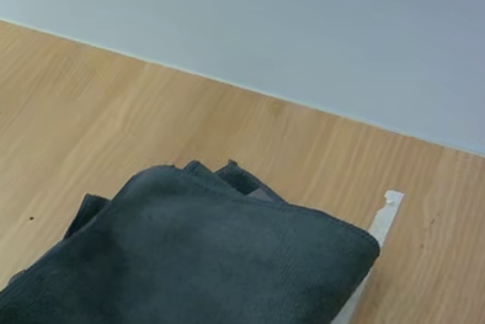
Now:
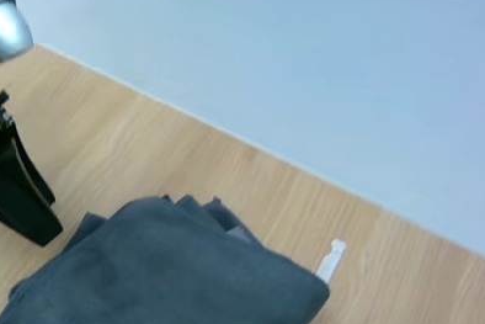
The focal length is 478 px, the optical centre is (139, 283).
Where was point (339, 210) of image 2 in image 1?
[390, 155]
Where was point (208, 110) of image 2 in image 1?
[223, 66]
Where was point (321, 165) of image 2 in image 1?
[363, 106]
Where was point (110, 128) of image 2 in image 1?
[117, 104]
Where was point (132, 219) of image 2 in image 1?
[139, 196]
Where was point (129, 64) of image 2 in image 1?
[131, 32]
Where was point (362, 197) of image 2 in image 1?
[418, 137]
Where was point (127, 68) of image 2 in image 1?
[130, 37]
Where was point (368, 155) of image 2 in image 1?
[419, 82]
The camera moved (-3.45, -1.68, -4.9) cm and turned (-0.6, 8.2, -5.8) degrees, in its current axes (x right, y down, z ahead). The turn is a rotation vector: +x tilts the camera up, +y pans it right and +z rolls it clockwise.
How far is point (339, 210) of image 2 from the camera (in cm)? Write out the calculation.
In image 1: (390, 155)
Lens distortion: small
Corrected for the turn = (390, 155) rotated by (0.6, -8.2, 5.8) degrees = (320, 179)
Disparity in y = 179 − 210 = -31 px
Pixels from centre = 179 − 283 = -104 px
Depth = (focal length × move down − pixels from centre × move ahead) / disparity = (478 × (-1.68) − (-104) × (-4.9)) / (-31) = (-803.04 − 509.6) / (-31) = -1312.64 / (-31) = 42.3 cm
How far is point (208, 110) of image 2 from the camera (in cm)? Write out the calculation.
In image 1: (223, 66)
Lens distortion: small
Corrected for the turn = (223, 66) rotated by (0.6, -8.2, 5.8) degrees = (175, 70)
Disparity in y = 70 − 110 = -40 px
Pixels from centre = 70 − 283 = -213 px
Depth = (focal length × move down − pixels from centre × move ahead) / disparity = (478 × (-1.68) − (-213) × (-4.9)) / (-40) = (-803.04 − 1043.7) / (-40) = -1846.74 / (-40) = 46.2 cm
